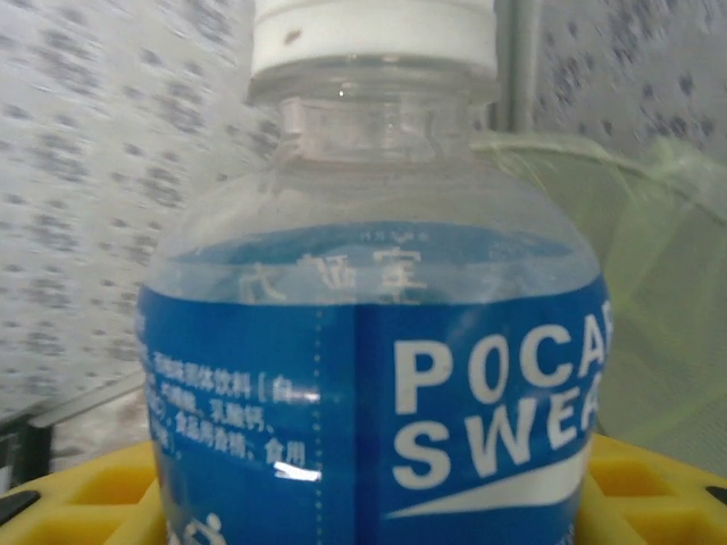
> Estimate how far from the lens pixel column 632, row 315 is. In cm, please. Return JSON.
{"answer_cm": 29.7}
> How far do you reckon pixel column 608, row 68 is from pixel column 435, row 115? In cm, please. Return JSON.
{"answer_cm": 36.7}
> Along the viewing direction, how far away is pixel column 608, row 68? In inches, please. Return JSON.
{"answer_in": 13.9}
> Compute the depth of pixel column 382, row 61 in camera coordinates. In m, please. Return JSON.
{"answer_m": 0.061}
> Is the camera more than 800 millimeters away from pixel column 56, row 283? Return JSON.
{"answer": false}
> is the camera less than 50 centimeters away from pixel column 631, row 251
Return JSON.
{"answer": true}
